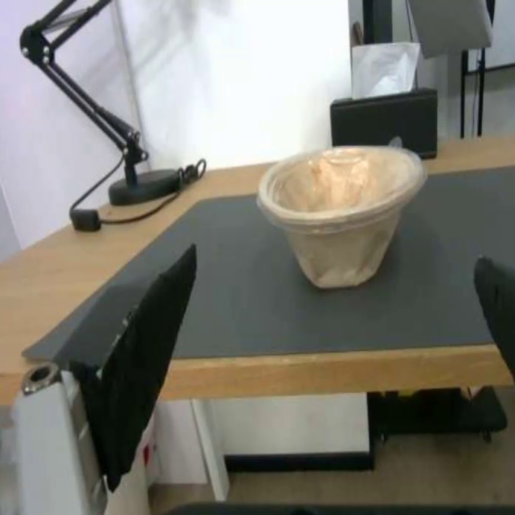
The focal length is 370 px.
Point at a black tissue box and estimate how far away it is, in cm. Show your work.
Pixel: (362, 121)
Edge pixels: (331, 123), (437, 123)
Span in the image = 437 − 331 = 106 px
True span ≈ 19.2 cm
Depth = focal length × true span ÷ span in the image = 370 × 19.2 ÷ 106 = 67.0 cm
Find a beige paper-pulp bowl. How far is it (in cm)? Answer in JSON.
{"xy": [318, 199], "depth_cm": 40.3}
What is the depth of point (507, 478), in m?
1.160
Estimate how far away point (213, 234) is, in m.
0.482
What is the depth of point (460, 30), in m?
1.723
